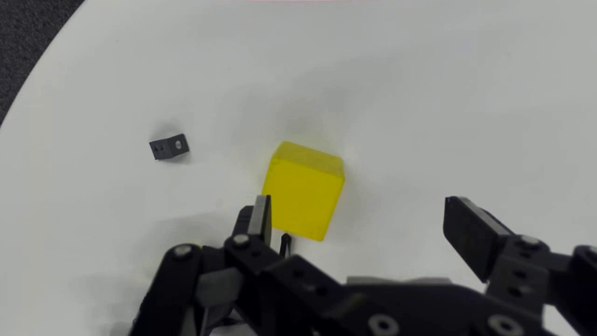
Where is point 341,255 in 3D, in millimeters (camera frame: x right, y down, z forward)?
(41, 75, 273)

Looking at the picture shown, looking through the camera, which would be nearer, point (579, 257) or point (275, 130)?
point (579, 257)

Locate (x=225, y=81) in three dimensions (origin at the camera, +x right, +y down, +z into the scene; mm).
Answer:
(-52, -65, 244)

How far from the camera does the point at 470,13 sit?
215mm

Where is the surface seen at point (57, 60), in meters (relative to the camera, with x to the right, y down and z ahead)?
(-0.187, -0.085, 0.252)

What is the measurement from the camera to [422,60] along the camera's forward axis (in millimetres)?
226

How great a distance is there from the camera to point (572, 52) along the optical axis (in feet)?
0.705

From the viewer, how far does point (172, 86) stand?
249mm

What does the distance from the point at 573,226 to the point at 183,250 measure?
0.947 ft

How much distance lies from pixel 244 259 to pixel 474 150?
0.680 feet

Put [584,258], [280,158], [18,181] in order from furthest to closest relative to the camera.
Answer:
[18,181], [280,158], [584,258]

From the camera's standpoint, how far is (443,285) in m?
0.087

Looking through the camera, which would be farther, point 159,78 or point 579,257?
point 159,78

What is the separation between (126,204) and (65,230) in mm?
71

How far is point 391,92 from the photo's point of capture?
234 millimetres

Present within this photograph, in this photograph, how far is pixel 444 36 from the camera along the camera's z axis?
0.220 meters

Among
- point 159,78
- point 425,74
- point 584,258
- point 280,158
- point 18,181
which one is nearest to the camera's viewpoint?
point 584,258

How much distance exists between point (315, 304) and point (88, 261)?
30.5 cm

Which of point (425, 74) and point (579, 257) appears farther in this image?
point (425, 74)

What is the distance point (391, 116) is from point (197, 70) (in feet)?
0.496

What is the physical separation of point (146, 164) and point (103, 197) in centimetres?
5.4

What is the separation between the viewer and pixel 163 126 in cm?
25.8

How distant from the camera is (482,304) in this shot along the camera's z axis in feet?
0.241
